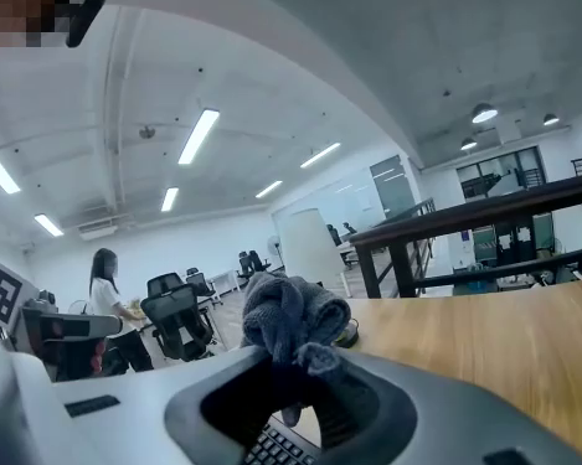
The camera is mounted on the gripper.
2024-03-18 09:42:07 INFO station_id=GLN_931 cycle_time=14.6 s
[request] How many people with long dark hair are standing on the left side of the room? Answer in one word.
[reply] One
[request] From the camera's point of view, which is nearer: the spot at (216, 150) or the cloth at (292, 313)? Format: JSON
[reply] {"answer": "cloth at (292, 313)"}
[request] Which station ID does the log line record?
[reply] The log line records the station ID GLN_931.
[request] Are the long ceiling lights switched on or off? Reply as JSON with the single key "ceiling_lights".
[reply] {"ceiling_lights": "on"}
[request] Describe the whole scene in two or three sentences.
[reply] A gripper holds a bunched grey-blue cloth in a large, white-walled office, with a wooden surface to the right and part of a keyboard below. A person in a white top stands on the left near black office chairs. A dark railing runs across the right side, and lights hang from the ceiling.
